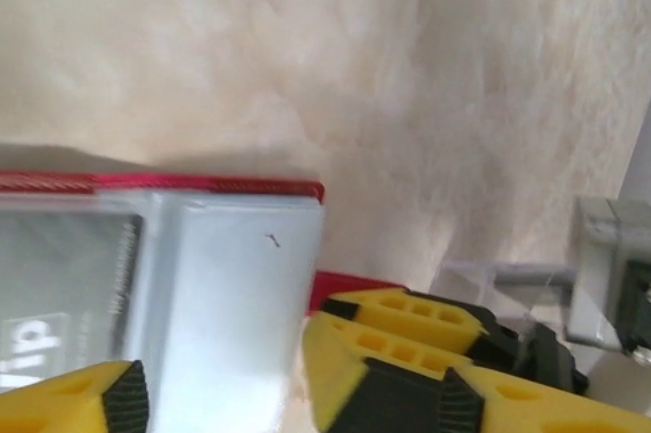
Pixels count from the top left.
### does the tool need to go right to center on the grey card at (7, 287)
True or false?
False.

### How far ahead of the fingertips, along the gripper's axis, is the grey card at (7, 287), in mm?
Only counting the approach direction, the grey card at (7, 287) is forward of the fingertip plane by 35 millimetres.

